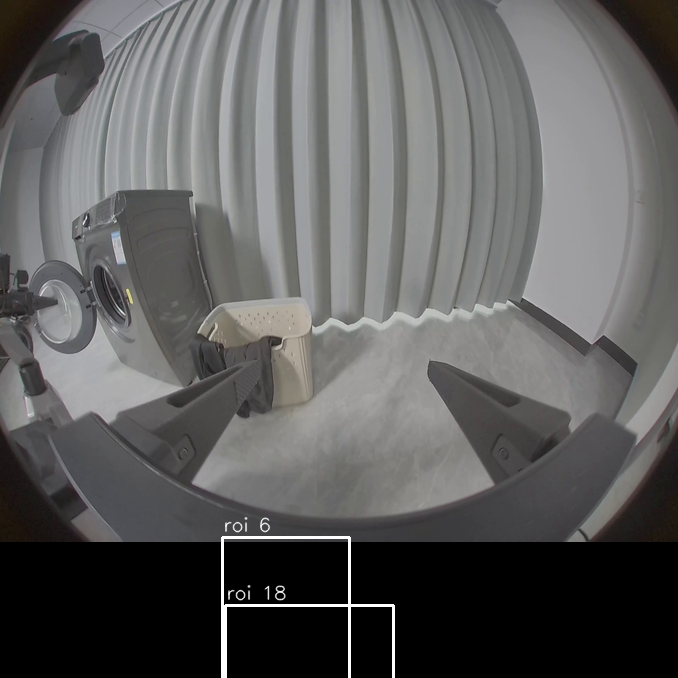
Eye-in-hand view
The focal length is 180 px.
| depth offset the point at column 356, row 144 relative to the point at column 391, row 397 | 0.146 m |
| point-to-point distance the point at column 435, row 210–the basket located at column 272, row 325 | 0.973 m |
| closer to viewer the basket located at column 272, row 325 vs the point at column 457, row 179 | the basket located at column 272, row 325 |
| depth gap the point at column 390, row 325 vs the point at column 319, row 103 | 0.407 m |
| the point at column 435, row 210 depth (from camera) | 0.875 m |
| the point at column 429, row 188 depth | 0.853 m |
